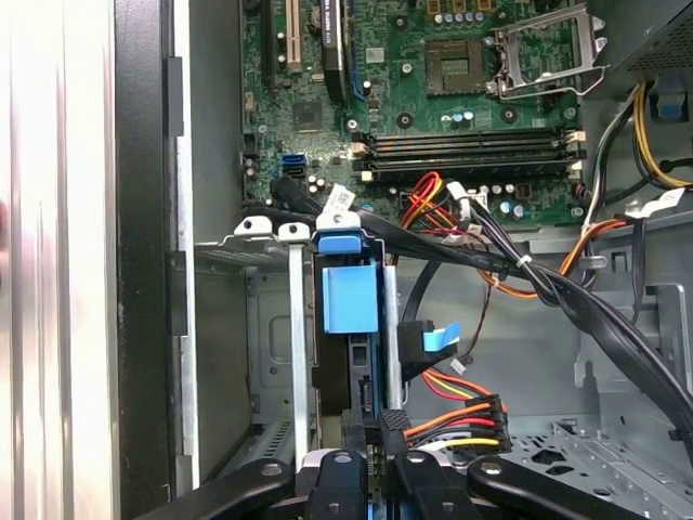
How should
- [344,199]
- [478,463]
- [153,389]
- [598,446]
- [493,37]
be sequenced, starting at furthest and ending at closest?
[493,37]
[598,446]
[344,199]
[153,389]
[478,463]

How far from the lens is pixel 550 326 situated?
1.044 ft

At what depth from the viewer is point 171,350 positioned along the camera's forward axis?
0.158m

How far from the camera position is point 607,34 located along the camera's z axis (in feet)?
0.912

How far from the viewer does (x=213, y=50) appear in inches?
10.08

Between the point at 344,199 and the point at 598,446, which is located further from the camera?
the point at 598,446

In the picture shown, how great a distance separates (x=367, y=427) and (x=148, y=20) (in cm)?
17.3

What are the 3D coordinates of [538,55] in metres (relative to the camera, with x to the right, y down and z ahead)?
(0.142, -0.152, 0.310)

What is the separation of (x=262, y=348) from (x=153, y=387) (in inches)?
6.68

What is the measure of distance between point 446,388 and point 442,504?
0.153 metres

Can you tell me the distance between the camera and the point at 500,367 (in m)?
0.318

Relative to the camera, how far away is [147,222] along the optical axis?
158 mm

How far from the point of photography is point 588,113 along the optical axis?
12.48 inches

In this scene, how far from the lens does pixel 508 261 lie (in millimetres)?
258

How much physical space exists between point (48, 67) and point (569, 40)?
0.408 metres

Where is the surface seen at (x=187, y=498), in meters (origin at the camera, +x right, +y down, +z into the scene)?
(-0.034, 0.051, 0.093)

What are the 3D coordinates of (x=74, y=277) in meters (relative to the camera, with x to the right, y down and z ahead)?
(-0.216, 0.010, 0.341)

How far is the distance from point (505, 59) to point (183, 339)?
0.289m

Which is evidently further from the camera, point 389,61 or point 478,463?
point 389,61

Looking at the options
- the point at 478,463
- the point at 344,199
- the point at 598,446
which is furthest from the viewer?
the point at 598,446

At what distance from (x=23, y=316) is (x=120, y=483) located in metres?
0.261

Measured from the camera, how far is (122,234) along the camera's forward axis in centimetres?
15.8

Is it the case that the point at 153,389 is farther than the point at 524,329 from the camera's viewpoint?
No
